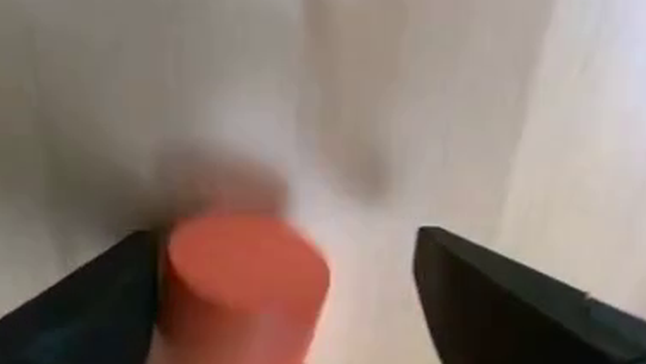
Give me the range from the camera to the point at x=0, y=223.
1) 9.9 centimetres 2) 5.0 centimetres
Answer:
1
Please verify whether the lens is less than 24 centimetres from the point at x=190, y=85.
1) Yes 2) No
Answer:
1
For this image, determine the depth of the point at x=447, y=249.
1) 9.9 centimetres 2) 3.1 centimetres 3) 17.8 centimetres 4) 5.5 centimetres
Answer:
1
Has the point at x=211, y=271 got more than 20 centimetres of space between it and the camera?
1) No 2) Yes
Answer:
1
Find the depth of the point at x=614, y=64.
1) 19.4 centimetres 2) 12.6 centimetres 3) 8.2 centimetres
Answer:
2
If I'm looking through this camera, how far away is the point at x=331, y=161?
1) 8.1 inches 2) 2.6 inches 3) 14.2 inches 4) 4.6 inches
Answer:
4
